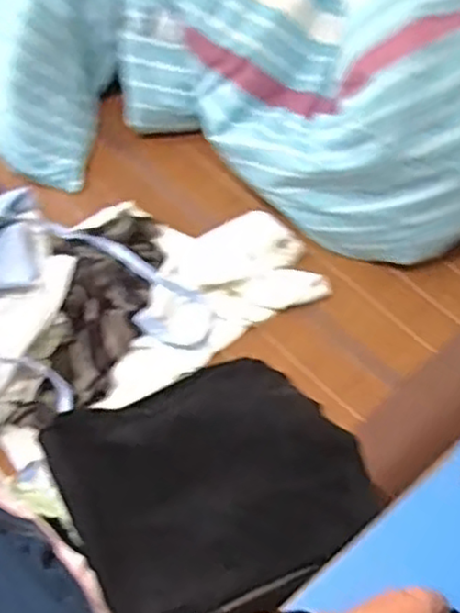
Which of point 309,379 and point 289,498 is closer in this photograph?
point 289,498

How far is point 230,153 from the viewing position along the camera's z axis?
1.16 m

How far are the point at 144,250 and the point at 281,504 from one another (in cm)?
55.9

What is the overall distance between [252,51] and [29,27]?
371 mm

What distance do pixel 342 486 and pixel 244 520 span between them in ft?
0.41

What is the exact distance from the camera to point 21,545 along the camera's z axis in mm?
641

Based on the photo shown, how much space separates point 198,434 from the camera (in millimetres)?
756

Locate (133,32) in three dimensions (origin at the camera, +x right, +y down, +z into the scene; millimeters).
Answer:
(-148, -422, 1235)

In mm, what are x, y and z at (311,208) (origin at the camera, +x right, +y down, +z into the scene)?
(126, -139, 1086)

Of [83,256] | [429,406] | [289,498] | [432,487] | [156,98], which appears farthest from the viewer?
[156,98]

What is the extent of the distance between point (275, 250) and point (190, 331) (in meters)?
0.19

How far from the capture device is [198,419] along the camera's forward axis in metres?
0.77

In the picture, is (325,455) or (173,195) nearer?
(325,455)

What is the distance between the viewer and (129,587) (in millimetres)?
640

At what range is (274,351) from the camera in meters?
1.03

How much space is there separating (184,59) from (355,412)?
0.65 metres

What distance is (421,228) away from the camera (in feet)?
3.43

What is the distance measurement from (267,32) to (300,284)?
0.37 metres

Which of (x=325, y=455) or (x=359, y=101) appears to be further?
(x=359, y=101)

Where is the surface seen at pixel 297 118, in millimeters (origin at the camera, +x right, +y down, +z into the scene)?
(107, -277, 1135)

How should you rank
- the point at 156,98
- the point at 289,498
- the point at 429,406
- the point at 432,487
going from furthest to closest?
the point at 156,98 → the point at 429,406 → the point at 289,498 → the point at 432,487

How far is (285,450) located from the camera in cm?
74.8

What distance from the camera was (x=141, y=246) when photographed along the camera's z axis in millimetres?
1167
